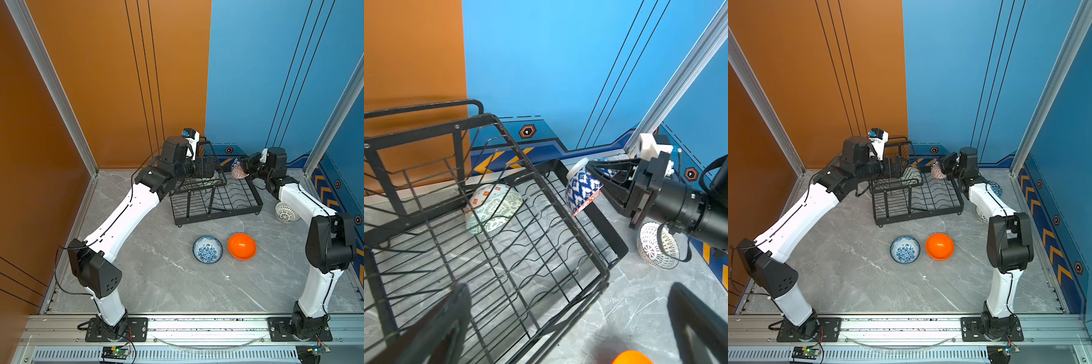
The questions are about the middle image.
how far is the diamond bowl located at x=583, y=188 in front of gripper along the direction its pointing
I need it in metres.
Approx. 0.204 metres.
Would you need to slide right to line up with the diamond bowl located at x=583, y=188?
Yep.
